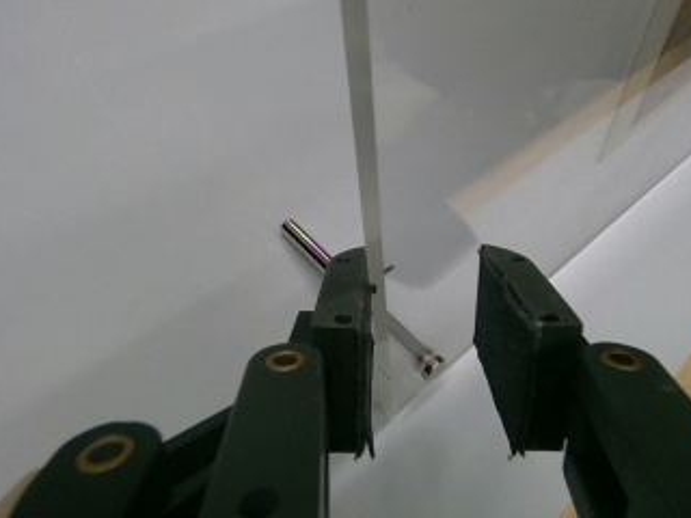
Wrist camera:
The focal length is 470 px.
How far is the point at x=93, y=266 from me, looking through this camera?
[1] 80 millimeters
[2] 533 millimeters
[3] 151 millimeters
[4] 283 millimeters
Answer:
[3]
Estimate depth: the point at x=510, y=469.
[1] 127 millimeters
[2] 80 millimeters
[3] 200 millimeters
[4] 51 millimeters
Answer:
[1]
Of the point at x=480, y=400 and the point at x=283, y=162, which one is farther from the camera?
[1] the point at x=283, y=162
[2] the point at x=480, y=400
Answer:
[1]
